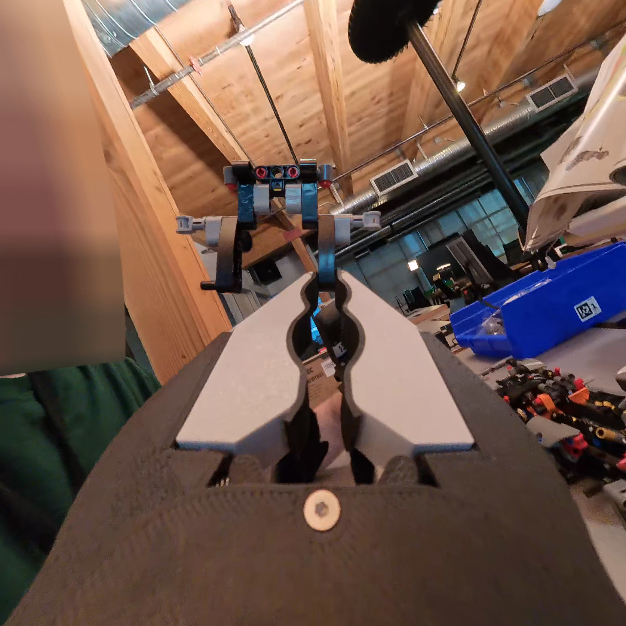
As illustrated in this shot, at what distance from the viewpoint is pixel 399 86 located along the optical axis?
378.1 centimetres

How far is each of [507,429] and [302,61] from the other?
372.3 cm

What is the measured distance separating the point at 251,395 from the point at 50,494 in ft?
1.11

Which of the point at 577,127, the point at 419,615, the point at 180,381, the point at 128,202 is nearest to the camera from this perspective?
the point at 419,615

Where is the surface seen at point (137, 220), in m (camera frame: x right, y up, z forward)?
(-0.465, 0.249, 0.814)

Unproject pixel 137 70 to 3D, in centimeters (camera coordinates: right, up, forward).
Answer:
(-135.0, 187.0, 231.4)

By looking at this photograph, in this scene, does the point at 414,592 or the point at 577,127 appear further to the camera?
the point at 577,127

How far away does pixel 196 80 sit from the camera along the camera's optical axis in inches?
102.12

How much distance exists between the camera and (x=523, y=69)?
4.24 m

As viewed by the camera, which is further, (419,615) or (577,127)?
(577,127)

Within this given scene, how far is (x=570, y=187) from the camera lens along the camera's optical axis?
0.935ft

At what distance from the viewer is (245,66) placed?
264.8 cm

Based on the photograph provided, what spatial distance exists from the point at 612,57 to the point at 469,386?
0.64 m

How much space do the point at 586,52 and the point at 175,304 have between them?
6.98 meters

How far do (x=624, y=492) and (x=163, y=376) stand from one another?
33.12 inches

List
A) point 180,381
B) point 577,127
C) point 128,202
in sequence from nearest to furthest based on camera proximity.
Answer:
point 180,381
point 577,127
point 128,202

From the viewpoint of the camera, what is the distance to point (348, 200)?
191.91 inches

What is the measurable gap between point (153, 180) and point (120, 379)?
0.71 metres

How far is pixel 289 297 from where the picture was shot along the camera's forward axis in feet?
0.36

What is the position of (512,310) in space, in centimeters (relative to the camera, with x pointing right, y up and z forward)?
(33.4, 0.4, 48.9)

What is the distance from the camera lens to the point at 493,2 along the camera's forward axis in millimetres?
3107

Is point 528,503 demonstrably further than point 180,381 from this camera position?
No

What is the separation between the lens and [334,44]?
2.39m
